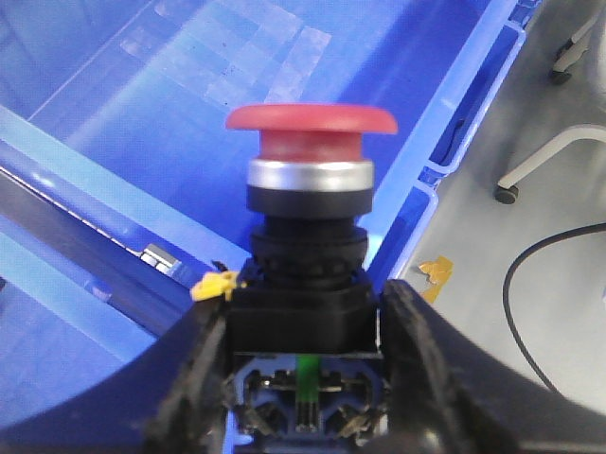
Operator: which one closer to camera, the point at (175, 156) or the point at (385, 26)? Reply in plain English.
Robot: The point at (175, 156) sits closer.
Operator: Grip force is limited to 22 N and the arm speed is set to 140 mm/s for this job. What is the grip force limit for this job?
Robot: The grip force limit is 22 N.
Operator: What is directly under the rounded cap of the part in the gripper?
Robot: A silver ring
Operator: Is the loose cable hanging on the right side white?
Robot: No, it is black.
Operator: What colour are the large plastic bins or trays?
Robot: Blue
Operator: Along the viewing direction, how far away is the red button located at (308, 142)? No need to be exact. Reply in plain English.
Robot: About 99mm from the camera.
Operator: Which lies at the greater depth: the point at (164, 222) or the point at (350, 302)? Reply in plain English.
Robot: the point at (164, 222)
